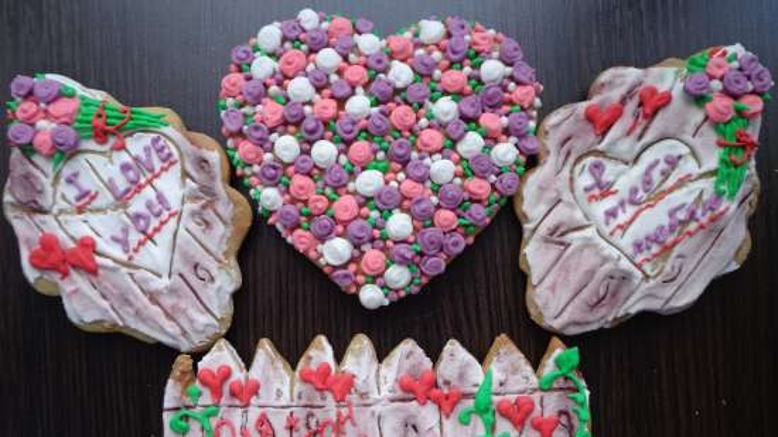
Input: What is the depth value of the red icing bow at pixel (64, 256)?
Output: I'd estimate 28.2 cm.
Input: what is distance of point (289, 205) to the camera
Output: Depth: 28.5 cm.
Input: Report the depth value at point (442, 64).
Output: The depth is 28.7 cm.
